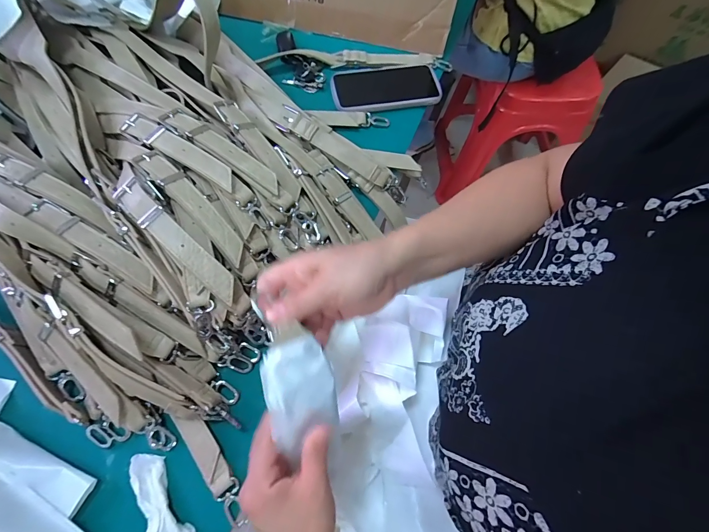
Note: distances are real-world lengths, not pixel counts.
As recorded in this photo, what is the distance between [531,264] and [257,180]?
11.42 inches

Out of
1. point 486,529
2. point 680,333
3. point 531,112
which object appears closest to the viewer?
point 680,333

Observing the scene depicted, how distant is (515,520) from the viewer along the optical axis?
193mm

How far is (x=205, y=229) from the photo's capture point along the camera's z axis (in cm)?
34.4

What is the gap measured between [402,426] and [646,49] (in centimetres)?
145.5

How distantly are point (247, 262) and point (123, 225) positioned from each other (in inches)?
5.39

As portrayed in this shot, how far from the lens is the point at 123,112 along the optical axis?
0.42 m

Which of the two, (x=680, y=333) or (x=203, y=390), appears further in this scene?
(x=203, y=390)

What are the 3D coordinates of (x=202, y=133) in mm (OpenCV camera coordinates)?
(-174, -152, 382)

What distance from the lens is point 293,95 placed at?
0.55 meters

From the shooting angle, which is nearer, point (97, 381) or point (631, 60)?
point (97, 381)

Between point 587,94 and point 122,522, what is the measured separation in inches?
53.52

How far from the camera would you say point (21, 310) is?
13.24 inches

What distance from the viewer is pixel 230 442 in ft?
1.15

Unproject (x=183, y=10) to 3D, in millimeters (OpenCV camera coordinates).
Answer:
(-252, -376, 491)

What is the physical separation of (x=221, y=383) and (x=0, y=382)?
24.6cm

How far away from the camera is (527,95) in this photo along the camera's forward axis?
3.002ft

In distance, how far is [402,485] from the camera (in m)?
0.42

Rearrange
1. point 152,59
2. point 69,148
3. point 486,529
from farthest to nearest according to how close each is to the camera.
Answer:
1. point 152,59
2. point 69,148
3. point 486,529

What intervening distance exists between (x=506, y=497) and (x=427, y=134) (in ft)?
4.04

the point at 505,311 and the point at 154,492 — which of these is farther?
the point at 154,492

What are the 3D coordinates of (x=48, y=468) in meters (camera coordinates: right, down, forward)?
(-0.298, 0.197, 0.324)

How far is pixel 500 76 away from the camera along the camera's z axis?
2.954ft
